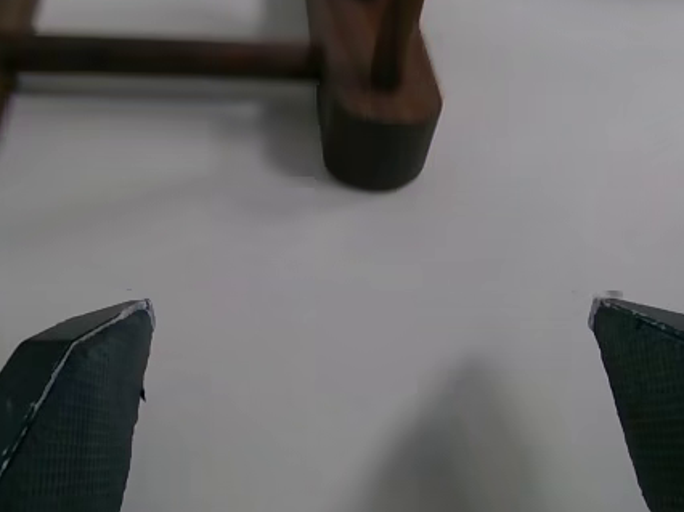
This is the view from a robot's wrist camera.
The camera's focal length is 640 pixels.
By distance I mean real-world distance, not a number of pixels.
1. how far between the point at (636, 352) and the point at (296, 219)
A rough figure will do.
68 mm
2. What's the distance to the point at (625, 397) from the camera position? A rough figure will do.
93 mm
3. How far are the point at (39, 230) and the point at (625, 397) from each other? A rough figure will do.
105 mm
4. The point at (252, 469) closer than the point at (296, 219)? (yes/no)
yes
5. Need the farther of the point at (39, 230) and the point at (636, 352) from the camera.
the point at (39, 230)
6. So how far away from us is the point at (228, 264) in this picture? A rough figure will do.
120 mm
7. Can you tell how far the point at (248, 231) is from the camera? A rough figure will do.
127 mm
